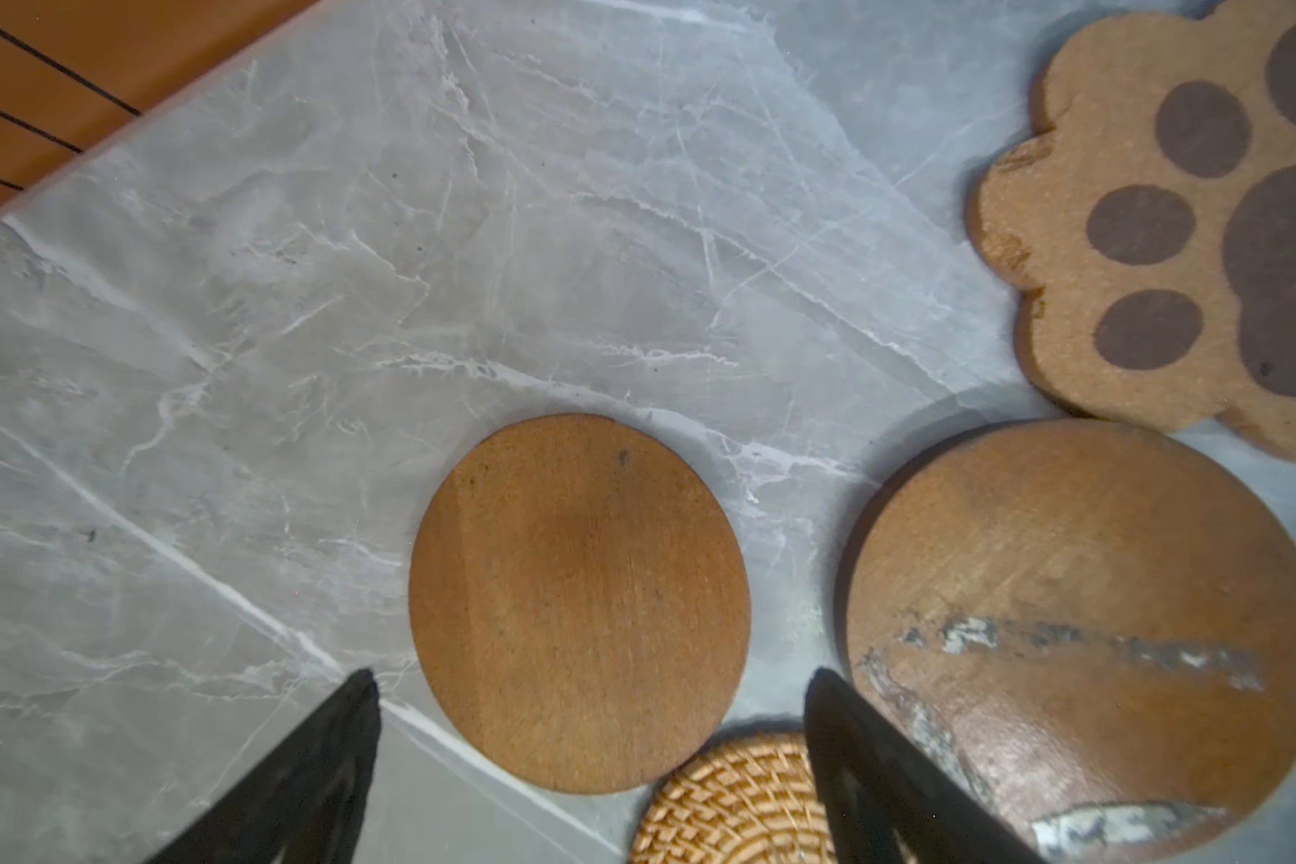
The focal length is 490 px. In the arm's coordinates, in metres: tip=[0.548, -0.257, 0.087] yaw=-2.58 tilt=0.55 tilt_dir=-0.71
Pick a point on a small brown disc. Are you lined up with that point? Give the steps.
Small brown disc: pixel (577, 605)
Where the gripper would land: (620, 611)
Offset right in the image ≈ -0.014 m
Offset up in the image ≈ 0.000 m
Image right, in the arm's axes = (cos(yaw), sin(yaw)) = (cos(-2.58), sin(-2.58)) = (-0.846, -0.533)
Image up, in the arm's axes = (-sin(yaw), cos(yaw)) = (0.533, -0.846)
Move = offset right · image right + offset up · image up = -0.014 · (-0.846, -0.533) + 0.000 · (0.533, -0.846) = (0.012, 0.007) m
New position = tip + move = (0.548, -0.257) + (0.012, 0.007) = (0.560, -0.250) m
Length of the move = √(0.012² + 0.007²) = 0.014 m
Lined up (within 0.02 m)? 0.014 < 0.02, so yes
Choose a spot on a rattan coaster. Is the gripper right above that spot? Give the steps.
Rattan coaster: pixel (728, 808)
Where the gripper would land: (620, 611)
Offset right in the image ≈ 0.032 m
Offset up in the image ≈ -0.057 m
Image right, in the arm's axes = (cos(yaw), sin(yaw)) = (cos(-2.58), sin(-2.58)) = (-0.846, -0.533)
Image up, in the arm's axes = (-sin(yaw), cos(yaw)) = (0.533, -0.846)
Move = offset right · image right + offset up · image up = 0.032 · (-0.846, -0.533) + (-0.057) · (0.533, -0.846) = (-0.057, 0.031) m
New position = tip + move = (0.548, -0.257) + (-0.057, 0.031) = (0.491, -0.226) m
Length of the move = √((-0.057)² + 0.031²) = 0.065 m
Lined up (within 0.02 m)? 0.065 ≥ 0.02, so no
